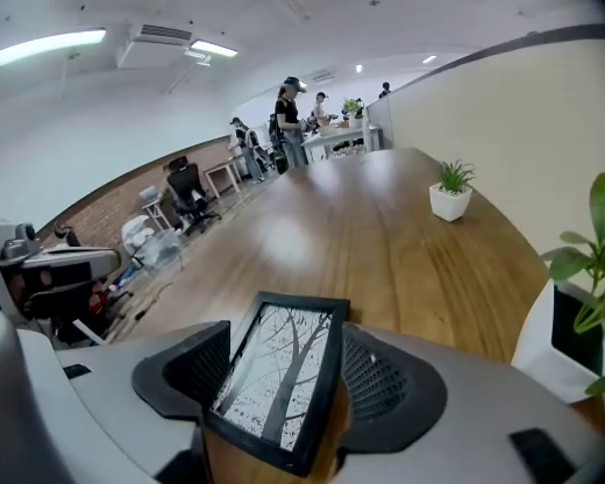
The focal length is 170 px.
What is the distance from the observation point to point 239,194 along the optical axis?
3.609m

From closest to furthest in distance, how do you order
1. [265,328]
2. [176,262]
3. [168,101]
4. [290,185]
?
[265,328]
[290,185]
[176,262]
[168,101]

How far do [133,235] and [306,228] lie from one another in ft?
9.338

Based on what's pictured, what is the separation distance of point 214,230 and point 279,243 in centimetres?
242.8

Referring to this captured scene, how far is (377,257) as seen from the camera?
8.89 inches

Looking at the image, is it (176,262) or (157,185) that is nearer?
(176,262)

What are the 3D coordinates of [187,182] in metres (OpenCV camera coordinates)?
(-1.589, -0.844, 2.065)

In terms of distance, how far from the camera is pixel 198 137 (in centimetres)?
316.1

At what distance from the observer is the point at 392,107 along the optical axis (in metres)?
0.845

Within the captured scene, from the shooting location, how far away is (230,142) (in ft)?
13.433

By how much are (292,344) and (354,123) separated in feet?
7.192

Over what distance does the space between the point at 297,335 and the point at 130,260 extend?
10.906 ft

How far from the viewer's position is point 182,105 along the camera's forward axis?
8.680 ft

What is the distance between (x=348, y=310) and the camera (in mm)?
172

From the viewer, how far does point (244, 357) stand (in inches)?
5.96

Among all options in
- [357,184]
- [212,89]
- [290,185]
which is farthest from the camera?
[212,89]

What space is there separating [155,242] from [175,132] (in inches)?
94.20

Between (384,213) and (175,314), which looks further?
(384,213)

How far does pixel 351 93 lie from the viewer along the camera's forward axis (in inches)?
174.14

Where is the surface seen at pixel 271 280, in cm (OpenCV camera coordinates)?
(-4.3, 5.6, 24.3)

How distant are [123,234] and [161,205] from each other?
932 mm

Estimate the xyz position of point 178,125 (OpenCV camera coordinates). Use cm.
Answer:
(-251.9, -245.2, 268.1)
